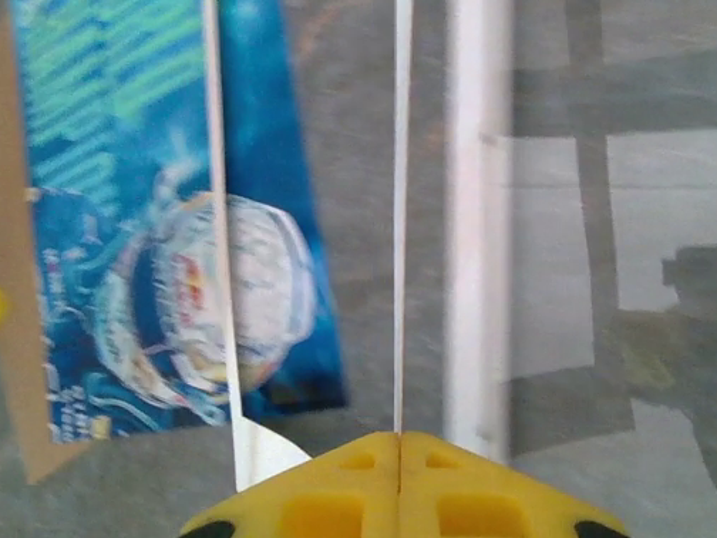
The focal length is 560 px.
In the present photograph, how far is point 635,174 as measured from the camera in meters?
0.24

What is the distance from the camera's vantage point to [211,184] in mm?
380

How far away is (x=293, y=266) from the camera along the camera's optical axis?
342mm

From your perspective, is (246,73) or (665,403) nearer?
(665,403)

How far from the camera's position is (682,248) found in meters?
0.23

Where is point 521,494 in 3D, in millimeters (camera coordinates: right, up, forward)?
(21, -29, 70)

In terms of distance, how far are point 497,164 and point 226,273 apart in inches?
7.55

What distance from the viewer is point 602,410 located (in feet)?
0.80

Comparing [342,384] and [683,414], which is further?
[342,384]

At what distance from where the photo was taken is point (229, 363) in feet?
1.21

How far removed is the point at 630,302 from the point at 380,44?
191mm

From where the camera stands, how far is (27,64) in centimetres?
51.1

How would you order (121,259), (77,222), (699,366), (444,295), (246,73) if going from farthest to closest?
(77,222) → (121,259) → (246,73) → (444,295) → (699,366)

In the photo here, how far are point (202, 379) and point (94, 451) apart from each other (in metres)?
0.14

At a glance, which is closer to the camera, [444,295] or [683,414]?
[683,414]

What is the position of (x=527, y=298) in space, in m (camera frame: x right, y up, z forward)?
(0.081, -0.014, 0.263)

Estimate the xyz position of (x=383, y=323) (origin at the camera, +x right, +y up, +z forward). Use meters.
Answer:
(0.014, -0.030, 0.307)

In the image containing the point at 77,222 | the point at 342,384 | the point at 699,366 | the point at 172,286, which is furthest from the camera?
the point at 77,222

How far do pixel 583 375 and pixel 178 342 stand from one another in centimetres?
27.1

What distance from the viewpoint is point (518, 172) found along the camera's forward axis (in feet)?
0.87

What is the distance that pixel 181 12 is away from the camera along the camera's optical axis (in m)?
0.40

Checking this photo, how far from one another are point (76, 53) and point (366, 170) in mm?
308

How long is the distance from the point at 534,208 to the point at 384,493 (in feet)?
0.70
